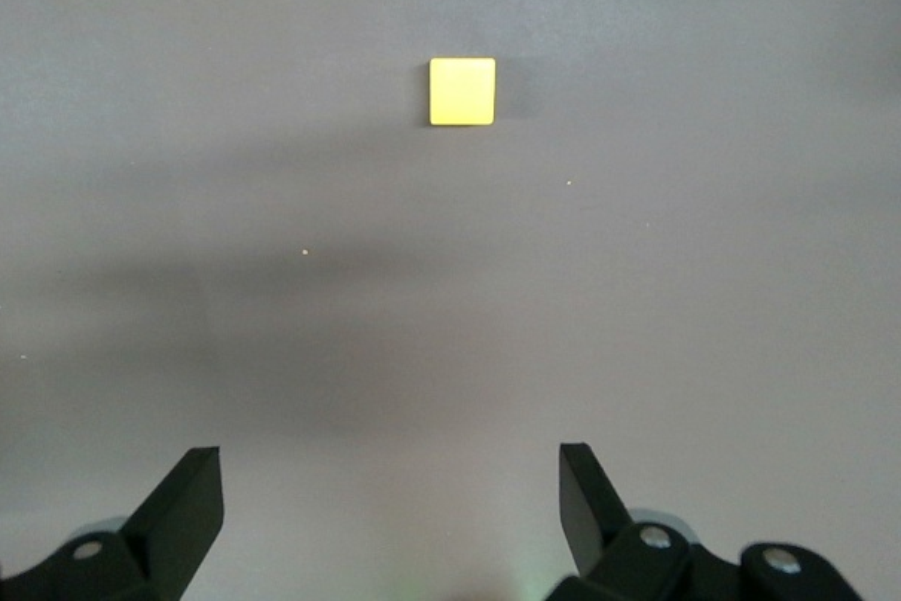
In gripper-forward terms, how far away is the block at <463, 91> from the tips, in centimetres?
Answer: Close to 29.4 centimetres.
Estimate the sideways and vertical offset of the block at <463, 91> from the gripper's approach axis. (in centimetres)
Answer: Go 4.0 centimetres right and 14.5 centimetres up.
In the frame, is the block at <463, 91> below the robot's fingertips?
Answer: No.
